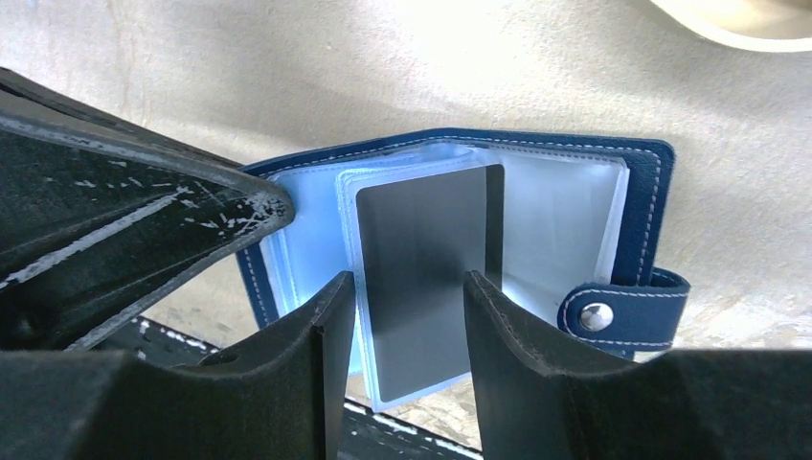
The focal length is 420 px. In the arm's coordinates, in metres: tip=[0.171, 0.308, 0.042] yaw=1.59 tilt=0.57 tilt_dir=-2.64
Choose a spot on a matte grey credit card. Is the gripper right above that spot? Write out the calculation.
Matte grey credit card: at (425, 249)
Where the gripper would land: (409, 279)
Gap right in the image ≈ 0.005 m
Gap up in the image ≈ 0.011 m
Image right, in the arm's axes = (cos(yaw), sin(yaw)) = (cos(1.59), sin(1.59)) = (-0.019, 1.000)
Image up, in the arm's axes = (-sin(yaw), cos(yaw)) = (-1.000, -0.019)
Move = gap right * image right + gap up * image up = 0.005 * (-0.019, 1.000) + 0.011 * (-1.000, -0.019) = (-0.011, 0.005) m
Goal = tip + move = (0.171, 0.308) + (-0.011, 0.005) = (0.160, 0.313) m
Distance to move = sqrt((-0.011)^2 + 0.005^2) = 0.012 m
Lined up (within 0.02 m)? 0.012 < 0.02, so yes
